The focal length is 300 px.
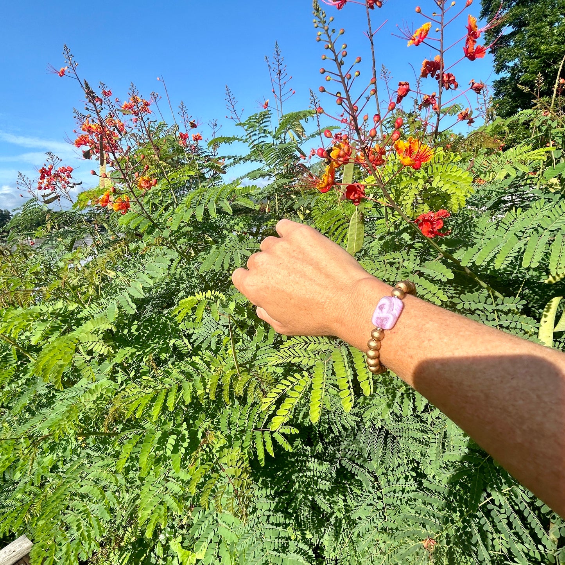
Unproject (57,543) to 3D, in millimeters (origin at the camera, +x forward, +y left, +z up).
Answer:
(1454, 1097, -1270)

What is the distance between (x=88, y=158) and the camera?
2414 millimetres

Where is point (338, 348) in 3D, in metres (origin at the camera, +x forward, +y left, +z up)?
(1.17, -0.22, -0.26)

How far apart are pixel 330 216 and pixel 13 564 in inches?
113

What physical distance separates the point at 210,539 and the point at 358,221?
190 centimetres

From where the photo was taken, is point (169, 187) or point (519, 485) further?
point (169, 187)

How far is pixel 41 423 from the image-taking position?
1619 millimetres

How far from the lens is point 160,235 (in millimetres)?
1917

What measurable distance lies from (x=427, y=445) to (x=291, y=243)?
1435 mm

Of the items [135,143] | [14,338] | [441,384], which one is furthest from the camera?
[135,143]

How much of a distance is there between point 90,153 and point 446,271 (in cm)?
265

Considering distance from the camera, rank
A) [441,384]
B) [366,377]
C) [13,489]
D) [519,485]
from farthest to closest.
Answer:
1. [13,489]
2. [519,485]
3. [366,377]
4. [441,384]

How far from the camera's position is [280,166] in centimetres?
264

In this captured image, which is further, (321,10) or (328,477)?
(328,477)

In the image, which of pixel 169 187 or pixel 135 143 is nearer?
pixel 169 187

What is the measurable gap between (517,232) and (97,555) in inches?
124

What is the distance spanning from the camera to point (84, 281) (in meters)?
2.12

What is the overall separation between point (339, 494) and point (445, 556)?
0.63 meters

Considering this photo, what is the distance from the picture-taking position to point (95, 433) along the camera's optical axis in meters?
1.62

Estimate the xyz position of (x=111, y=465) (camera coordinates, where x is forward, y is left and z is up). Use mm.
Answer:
(1671, 959, -1026)

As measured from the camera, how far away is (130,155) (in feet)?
8.86

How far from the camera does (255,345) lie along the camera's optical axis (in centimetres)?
171

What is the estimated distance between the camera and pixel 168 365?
1.68 meters
